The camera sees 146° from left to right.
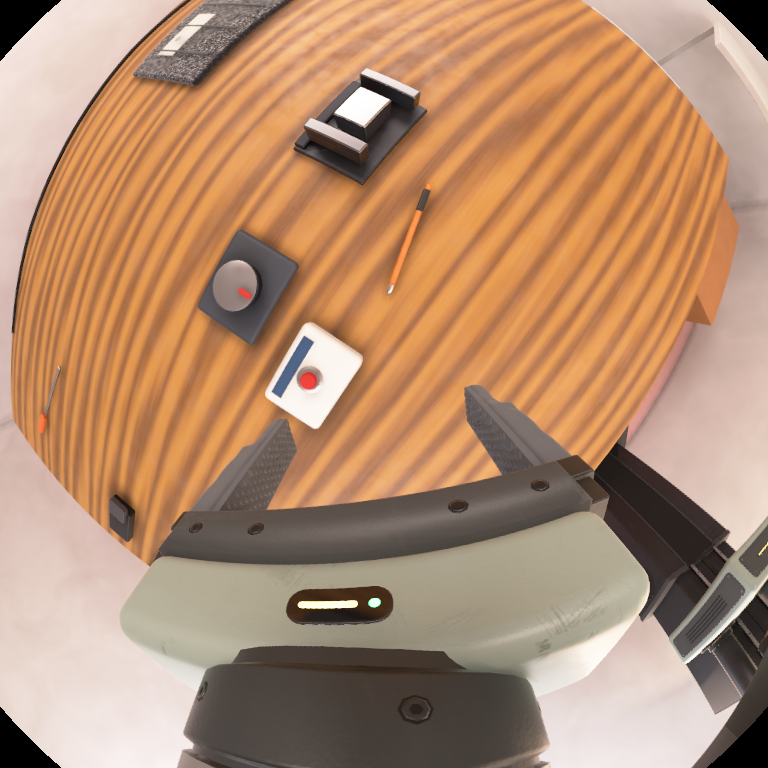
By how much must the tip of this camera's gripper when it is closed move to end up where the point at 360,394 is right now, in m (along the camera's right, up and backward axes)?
(-0.028, 0.008, -0.234)

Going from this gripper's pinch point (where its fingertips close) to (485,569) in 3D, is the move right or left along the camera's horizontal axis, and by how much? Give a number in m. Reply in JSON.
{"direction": "right", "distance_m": 0.022}

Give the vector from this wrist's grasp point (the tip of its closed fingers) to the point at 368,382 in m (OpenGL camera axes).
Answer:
(-0.017, 0.025, -0.229)

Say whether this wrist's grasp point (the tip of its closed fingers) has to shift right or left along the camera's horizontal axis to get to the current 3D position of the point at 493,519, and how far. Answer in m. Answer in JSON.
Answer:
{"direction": "right", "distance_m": 0.027}

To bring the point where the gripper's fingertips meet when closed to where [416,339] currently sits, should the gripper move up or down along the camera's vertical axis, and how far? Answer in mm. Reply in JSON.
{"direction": "up", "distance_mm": 82}

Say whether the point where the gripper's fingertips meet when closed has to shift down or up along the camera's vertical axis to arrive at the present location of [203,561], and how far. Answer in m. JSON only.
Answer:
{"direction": "down", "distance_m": 0.020}

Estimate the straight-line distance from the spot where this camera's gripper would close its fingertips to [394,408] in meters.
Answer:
0.241

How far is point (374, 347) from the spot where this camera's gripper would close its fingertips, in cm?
22.8

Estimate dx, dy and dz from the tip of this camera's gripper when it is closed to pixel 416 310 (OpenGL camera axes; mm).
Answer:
(47, 119, -203)

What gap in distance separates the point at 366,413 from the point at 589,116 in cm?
64.9

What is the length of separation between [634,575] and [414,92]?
18.69 inches

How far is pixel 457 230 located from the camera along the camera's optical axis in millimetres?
358

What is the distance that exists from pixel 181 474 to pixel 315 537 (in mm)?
555

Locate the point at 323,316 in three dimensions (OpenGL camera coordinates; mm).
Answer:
(-80, 90, -389)

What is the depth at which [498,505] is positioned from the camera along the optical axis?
6.1 cm

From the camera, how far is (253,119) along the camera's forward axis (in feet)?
0.990

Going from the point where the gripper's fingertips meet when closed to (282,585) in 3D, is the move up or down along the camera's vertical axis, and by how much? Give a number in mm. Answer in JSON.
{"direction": "down", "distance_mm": 16}

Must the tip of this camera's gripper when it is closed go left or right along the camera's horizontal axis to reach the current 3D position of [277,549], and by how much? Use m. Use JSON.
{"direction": "left", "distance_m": 0.020}

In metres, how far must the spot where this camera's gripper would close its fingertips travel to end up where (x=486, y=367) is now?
0.273

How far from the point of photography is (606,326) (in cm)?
39.1
